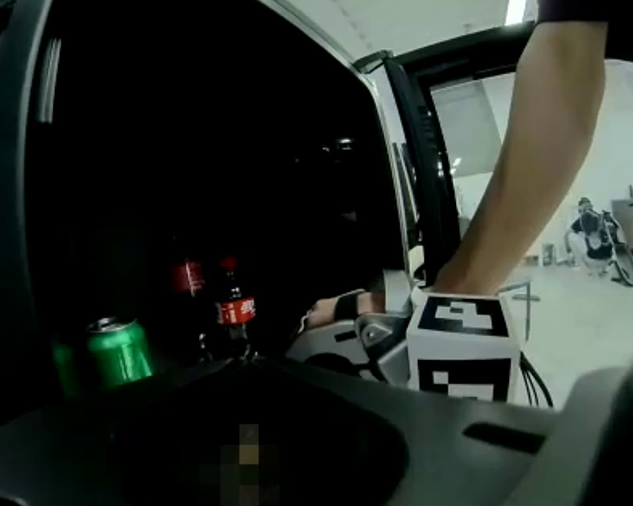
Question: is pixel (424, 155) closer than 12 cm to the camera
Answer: nope

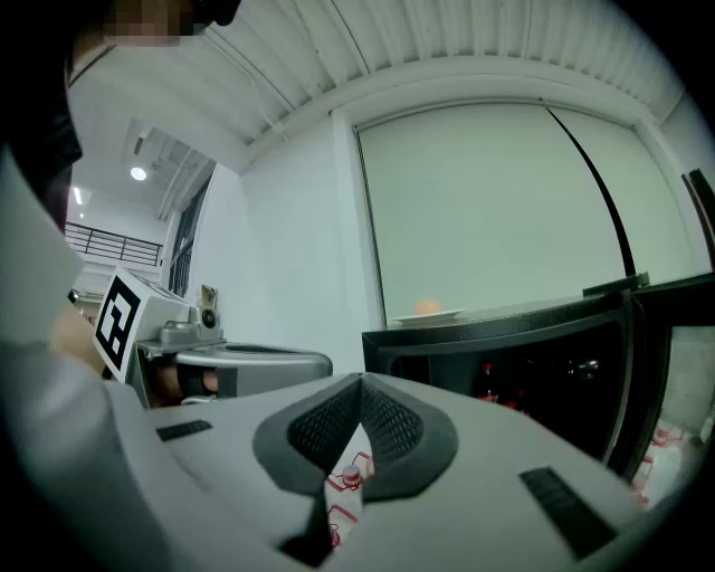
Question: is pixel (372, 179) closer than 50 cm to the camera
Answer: nope

